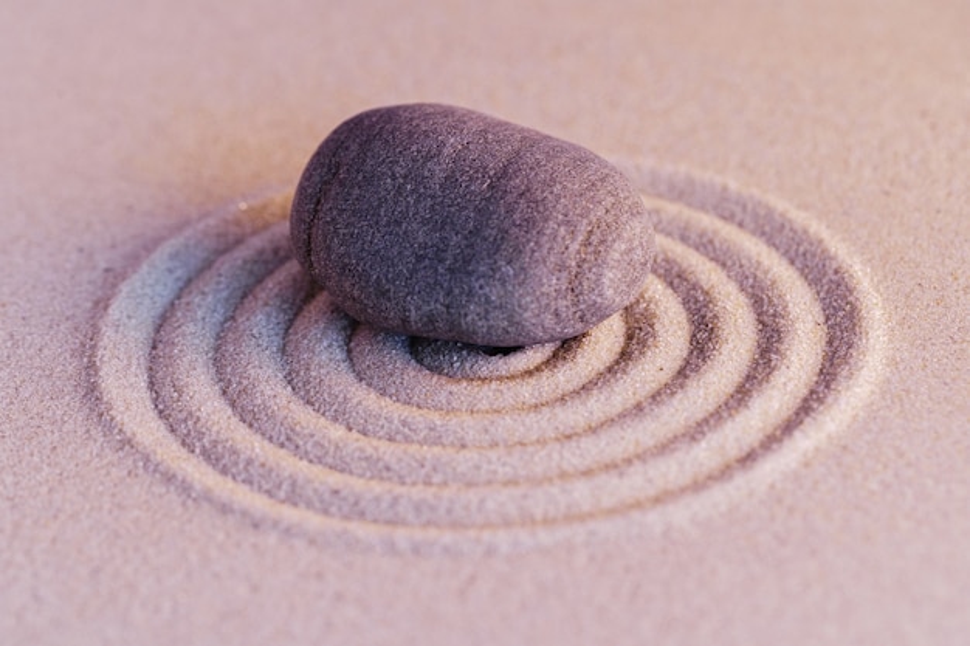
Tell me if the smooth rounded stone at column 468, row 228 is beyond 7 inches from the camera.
Yes.
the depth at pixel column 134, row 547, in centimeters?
27.1 centimeters.
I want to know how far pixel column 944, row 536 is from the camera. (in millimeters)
265 millimeters.
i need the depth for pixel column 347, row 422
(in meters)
0.292 meters.
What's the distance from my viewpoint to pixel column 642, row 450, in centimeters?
28.2 centimeters.
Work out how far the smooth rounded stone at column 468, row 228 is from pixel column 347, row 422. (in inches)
1.5 inches.
